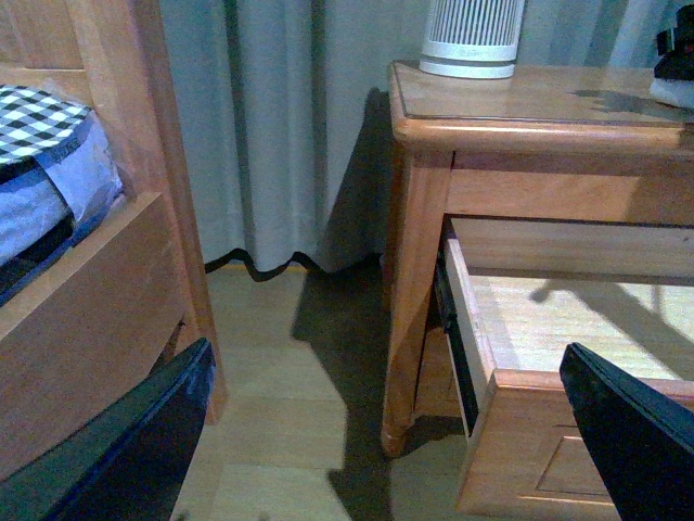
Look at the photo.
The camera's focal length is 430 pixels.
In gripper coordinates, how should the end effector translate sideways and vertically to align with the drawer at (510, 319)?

right 14.1 cm and down 17.0 cm

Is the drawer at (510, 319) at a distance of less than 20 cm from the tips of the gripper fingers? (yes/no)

no

